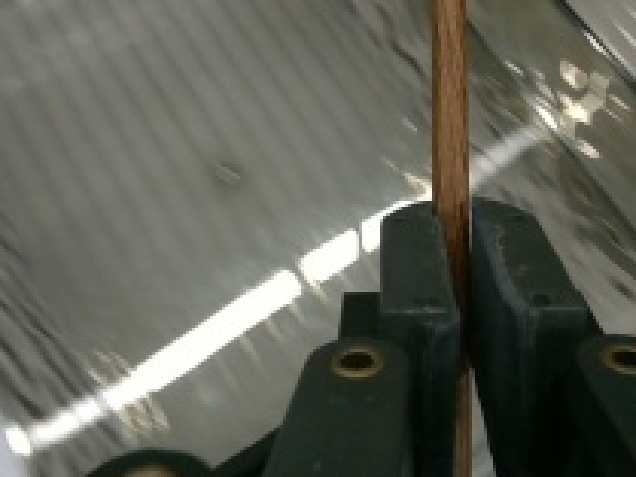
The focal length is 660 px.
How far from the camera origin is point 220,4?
276 mm

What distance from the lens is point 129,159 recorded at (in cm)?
25.6

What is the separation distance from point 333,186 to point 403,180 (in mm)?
27

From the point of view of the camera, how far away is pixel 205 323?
0.24 meters

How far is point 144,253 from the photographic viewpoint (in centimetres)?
24.5

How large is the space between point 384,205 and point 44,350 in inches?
4.87

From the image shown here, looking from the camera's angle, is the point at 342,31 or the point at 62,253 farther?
the point at 342,31

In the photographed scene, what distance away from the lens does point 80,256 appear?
0.24m

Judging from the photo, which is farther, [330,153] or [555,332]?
[330,153]

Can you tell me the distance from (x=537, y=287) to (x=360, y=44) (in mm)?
211

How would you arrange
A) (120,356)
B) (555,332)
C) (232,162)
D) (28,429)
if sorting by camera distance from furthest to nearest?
(232,162) > (120,356) > (28,429) > (555,332)

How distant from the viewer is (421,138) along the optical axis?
255mm

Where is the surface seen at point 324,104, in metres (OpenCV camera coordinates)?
(0.003, -0.053, 0.261)

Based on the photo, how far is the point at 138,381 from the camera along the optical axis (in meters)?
0.23

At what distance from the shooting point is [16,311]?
0.688 ft

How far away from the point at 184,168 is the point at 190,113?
0.02m

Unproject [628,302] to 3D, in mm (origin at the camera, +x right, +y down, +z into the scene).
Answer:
(116, 24, 236)
